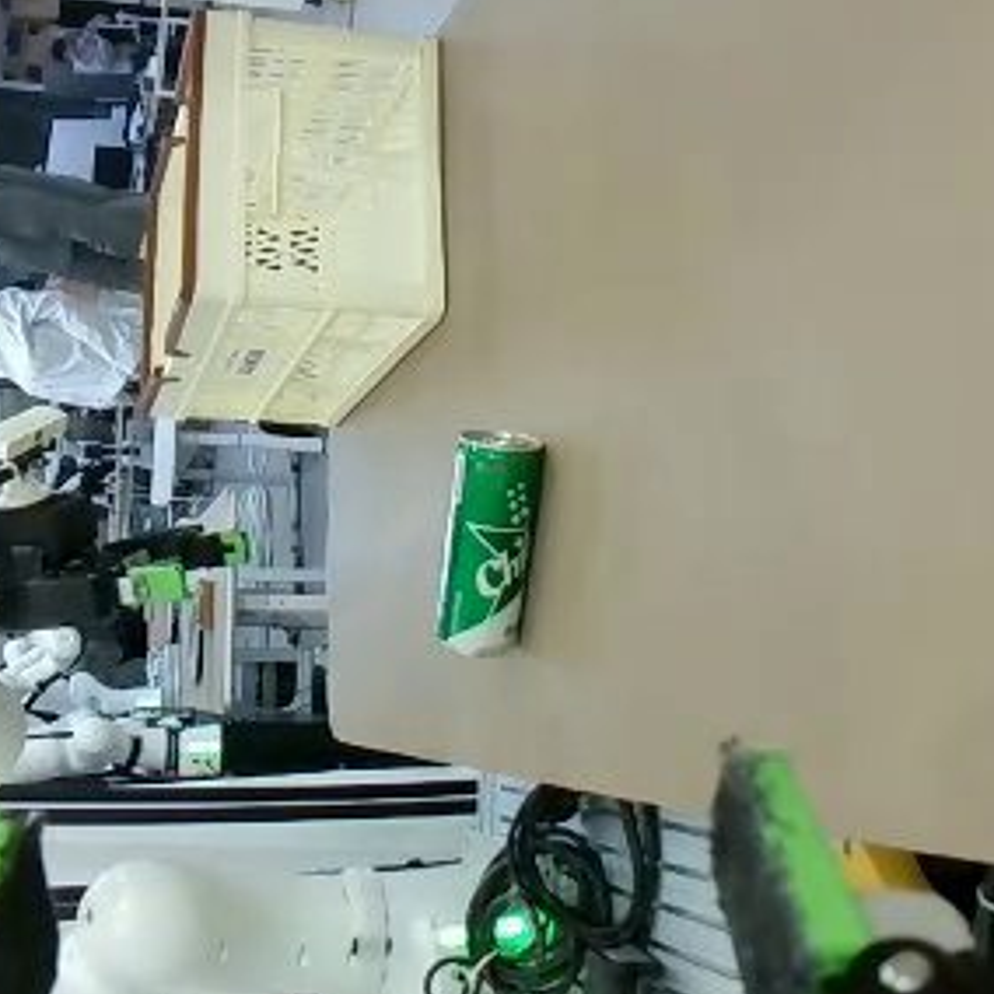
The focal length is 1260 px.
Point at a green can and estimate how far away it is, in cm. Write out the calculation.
Pixel: (502, 467)
Edges: (476, 651), (504, 432)
Apparent span = √((504 − 476)² + (651 − 432)²) = 221 px
Physical span ≈ 14.2 cm
Distance = focal length × physical span ÷ apparent span = 1260 × 14.2 ÷ 221 = 81.0 cm
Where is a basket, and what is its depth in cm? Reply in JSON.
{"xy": [299, 187], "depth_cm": 93.9}
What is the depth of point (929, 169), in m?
0.420
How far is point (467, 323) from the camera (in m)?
0.920
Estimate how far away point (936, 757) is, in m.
0.405
